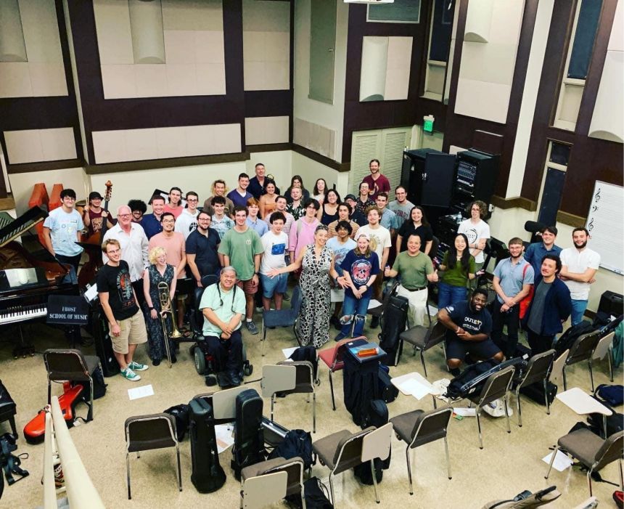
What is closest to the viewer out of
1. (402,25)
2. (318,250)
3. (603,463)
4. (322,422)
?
(603,463)

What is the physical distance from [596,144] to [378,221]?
10.2ft

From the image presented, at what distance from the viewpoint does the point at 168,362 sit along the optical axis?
623 centimetres

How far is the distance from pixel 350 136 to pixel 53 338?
6094 mm

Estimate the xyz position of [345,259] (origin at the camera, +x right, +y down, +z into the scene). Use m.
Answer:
(0.42, 0.06, 6.47)

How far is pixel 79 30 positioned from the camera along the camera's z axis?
8.30 meters

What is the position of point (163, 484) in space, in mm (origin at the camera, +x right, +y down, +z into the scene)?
(-1304, 2022, 4617)

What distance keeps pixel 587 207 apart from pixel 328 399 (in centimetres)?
451

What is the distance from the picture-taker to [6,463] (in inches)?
181

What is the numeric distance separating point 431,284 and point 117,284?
180 inches

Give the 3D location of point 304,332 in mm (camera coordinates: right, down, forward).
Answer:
(-96, 975, 6594)

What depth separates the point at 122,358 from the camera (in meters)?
5.91

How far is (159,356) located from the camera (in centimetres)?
621

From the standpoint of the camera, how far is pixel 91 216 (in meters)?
7.20

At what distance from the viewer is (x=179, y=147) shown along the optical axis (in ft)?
31.6

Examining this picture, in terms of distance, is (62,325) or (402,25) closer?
(62,325)

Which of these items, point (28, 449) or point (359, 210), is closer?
point (28, 449)

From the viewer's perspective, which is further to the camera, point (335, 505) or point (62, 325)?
point (62, 325)

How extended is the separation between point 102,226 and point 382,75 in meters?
5.66

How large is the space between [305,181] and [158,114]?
131 inches

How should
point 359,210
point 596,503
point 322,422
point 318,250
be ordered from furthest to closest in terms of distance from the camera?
point 359,210 > point 318,250 > point 322,422 > point 596,503

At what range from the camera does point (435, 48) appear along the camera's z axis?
9680 millimetres

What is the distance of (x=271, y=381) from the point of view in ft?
16.5
